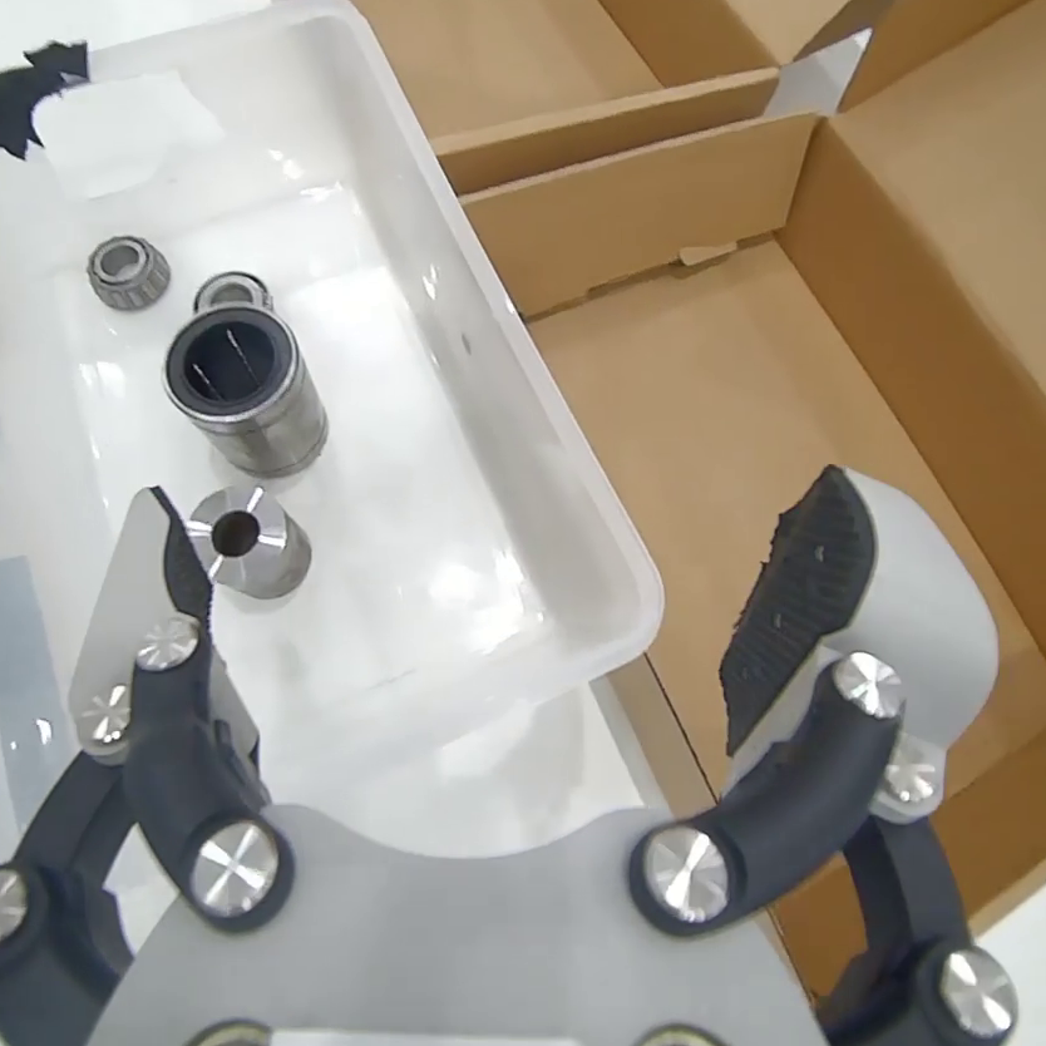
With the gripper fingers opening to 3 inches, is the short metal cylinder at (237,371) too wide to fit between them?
no
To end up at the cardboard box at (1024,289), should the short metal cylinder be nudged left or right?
right
